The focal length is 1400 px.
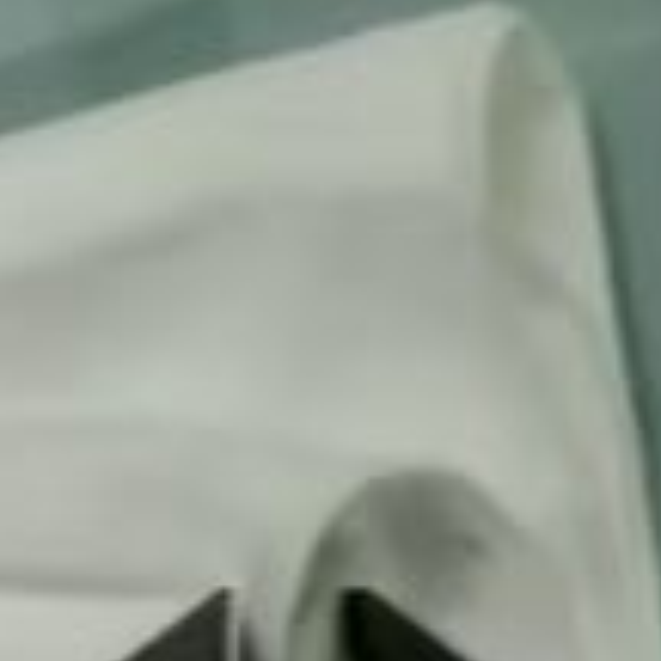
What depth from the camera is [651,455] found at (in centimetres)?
17.3

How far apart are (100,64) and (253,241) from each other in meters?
0.047

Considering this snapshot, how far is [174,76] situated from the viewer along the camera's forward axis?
21.3cm

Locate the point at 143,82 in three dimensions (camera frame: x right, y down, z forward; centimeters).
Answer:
(-2.9, -3.8, 21.7)

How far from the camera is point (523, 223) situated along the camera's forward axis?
173 millimetres

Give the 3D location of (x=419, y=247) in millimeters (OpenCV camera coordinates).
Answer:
(11, -11, 179)

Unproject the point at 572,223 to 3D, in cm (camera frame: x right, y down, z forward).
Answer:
(2.9, -1.3, 17.0)

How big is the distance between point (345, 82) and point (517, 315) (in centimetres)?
3.9

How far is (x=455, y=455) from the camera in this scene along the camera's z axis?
179 mm

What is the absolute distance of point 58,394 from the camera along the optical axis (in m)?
0.224

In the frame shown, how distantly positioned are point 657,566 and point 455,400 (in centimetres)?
3.2

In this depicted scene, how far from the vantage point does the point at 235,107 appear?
19.7 centimetres

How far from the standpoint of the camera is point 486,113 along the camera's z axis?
0.171 m

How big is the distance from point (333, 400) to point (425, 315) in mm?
20

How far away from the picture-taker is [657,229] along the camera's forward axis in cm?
16.5

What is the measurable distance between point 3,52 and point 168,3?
0.044 m

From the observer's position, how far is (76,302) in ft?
0.715

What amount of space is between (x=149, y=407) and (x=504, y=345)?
0.062 m
